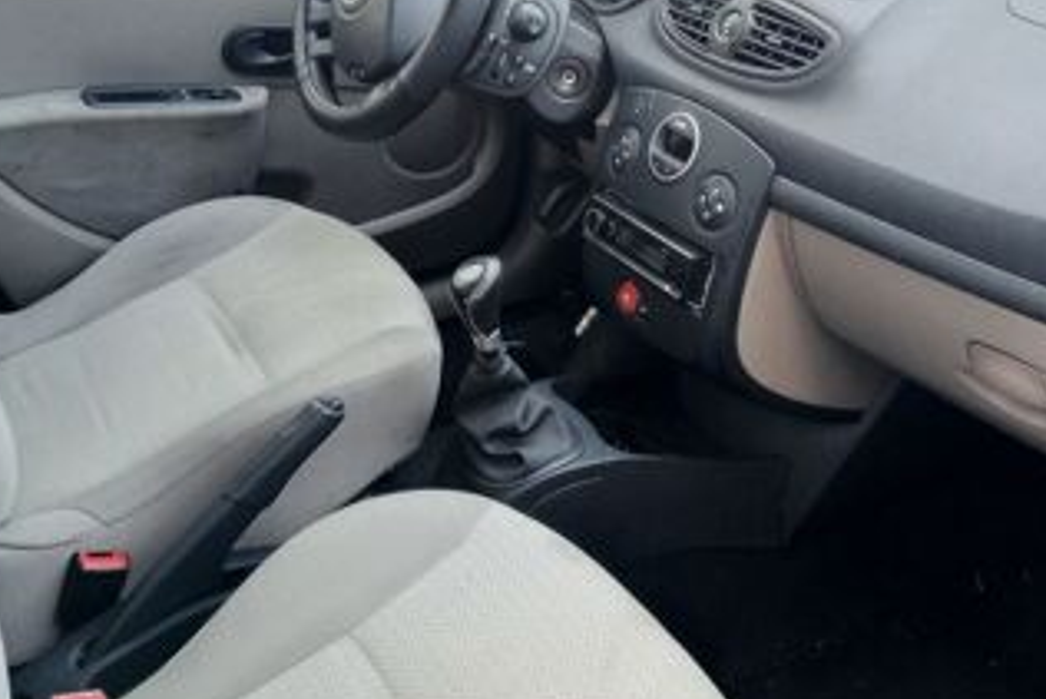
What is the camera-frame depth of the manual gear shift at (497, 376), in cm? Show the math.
Opposite edges: (453, 273), (542, 470)
Real size parallel to the image plane: about 20.4 cm
Size in pixels = sqrt((542 - 453)^2 + (470 - 273)^2) = 216 px
Focal length: about 1290 px
Distance = focal length * real size / size in pixels = 1290 * 20.4 / 216 = 121.8 cm
